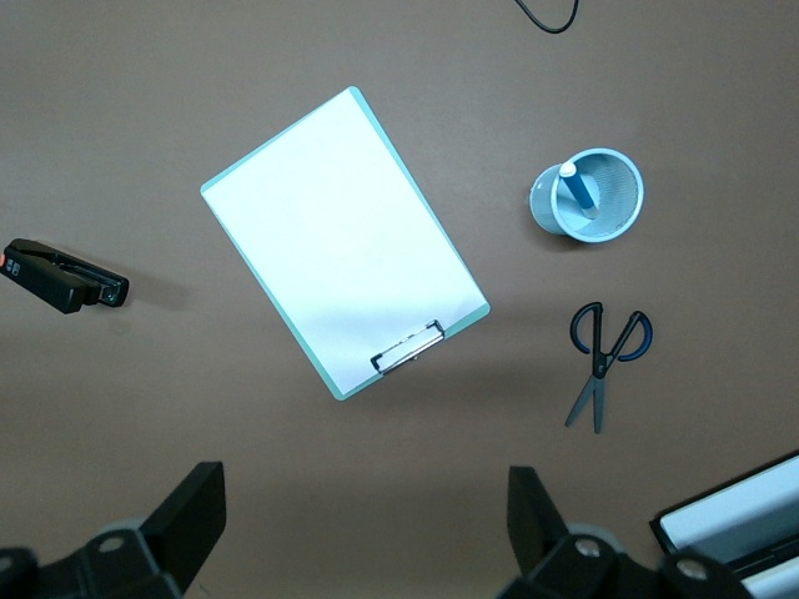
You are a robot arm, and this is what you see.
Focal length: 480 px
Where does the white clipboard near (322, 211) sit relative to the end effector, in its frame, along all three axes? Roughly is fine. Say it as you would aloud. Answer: left by seventy-nine millimetres, up by one hundred eighteen millimetres, forward by four hundred twenty-four millimetres
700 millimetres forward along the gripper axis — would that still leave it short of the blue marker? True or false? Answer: false
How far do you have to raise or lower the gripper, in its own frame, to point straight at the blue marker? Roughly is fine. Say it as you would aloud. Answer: up by one hundred forty-one millimetres
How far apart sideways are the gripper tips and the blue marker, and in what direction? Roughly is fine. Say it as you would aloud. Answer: right by one hundred seventy-eight millimetres
